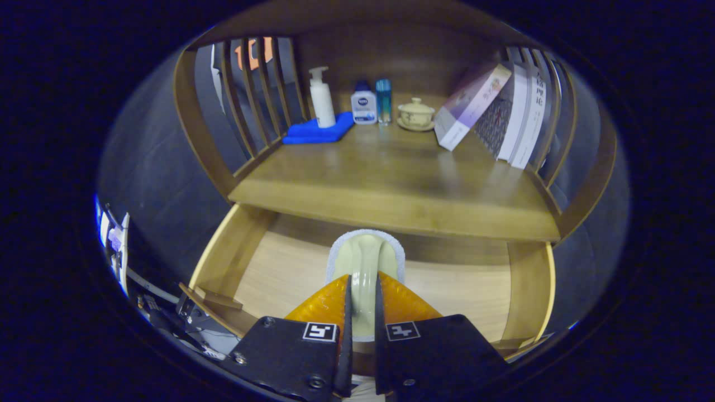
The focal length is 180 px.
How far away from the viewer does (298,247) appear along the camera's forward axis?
29.8 cm

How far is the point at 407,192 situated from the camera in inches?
8.58

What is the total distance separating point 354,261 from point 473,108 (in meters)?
0.306

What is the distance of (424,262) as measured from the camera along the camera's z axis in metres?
0.259

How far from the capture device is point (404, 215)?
19.2 cm

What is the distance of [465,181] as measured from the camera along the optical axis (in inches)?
8.91

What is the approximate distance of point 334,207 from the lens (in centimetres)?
21.0

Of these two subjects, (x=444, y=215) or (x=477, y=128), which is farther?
(x=477, y=128)

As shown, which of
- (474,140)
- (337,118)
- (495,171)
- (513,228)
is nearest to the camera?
(513,228)

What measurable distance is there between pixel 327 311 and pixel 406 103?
18.54 inches

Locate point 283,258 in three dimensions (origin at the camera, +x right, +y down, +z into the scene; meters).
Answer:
(-0.140, 0.112, 0.282)

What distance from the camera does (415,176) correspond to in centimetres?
24.1

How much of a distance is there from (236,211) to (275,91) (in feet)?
1.034

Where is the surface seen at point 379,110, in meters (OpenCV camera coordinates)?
(0.039, -0.254, 0.373)

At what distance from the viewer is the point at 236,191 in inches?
10.02

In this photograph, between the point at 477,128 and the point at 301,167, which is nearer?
the point at 301,167

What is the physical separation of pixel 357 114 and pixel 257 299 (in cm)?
49.4

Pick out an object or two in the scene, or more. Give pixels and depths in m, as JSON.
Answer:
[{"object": "scrubbing brush", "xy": [366, 257], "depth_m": 0.141}, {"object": "folded blue cloth", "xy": [318, 133], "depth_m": 0.346}, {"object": "lidded teacup", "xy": [416, 114], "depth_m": 0.317}, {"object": "small white bottle", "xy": [363, 103], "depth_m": 0.359}, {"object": "white pump bottle", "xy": [322, 97], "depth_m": 0.330}, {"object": "open drawer", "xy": [279, 268], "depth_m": 0.268}]
